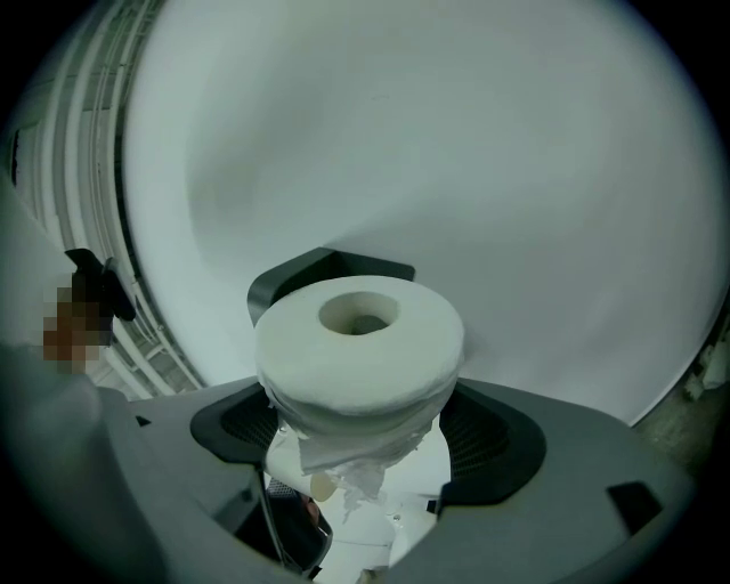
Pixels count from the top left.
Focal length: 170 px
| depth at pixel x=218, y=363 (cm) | 53 |
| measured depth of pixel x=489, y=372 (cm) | 18 |
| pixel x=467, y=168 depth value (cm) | 10 |
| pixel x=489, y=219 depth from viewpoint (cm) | 11 |
